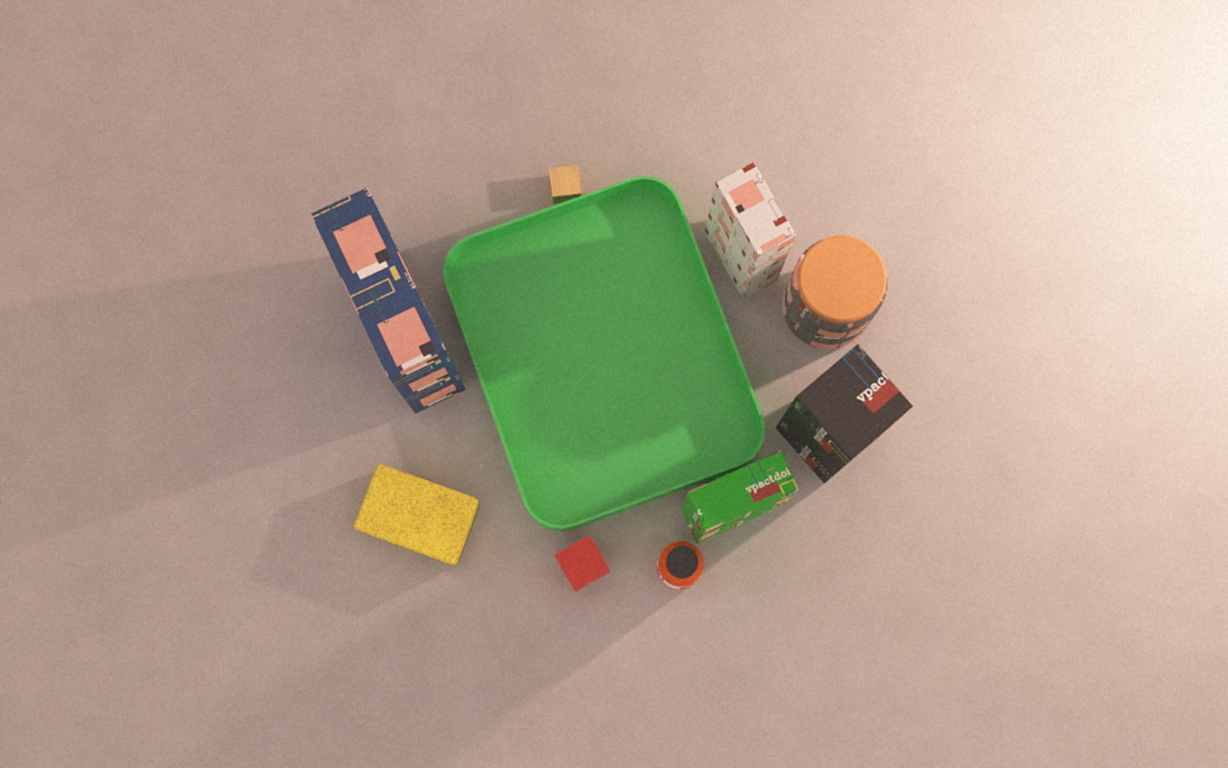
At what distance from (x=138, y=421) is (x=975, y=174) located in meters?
0.88

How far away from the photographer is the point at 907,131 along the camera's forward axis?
1.79 meters

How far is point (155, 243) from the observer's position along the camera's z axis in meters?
1.77

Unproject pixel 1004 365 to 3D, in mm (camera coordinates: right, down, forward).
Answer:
(389, -19, 1751)

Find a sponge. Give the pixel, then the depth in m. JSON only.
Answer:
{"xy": [416, 515], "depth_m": 1.687}

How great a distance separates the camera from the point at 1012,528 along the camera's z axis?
5.657ft

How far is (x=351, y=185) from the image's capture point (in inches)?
70.08

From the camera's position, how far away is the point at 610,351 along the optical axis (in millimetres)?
1749

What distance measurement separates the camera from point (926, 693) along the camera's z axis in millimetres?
1698

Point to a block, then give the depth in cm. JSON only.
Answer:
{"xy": [582, 564], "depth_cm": 167.9}

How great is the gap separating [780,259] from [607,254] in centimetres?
19.6

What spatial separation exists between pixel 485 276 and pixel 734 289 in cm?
25.0

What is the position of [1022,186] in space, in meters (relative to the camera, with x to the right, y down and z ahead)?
(0.414, -0.200, 1.781)

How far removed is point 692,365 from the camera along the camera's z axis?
68.79 inches

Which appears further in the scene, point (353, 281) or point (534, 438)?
point (534, 438)

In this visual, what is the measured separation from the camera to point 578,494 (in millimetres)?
1726

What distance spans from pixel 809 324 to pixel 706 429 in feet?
0.51

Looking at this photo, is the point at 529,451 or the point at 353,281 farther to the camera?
the point at 529,451

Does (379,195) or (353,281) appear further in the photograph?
(379,195)
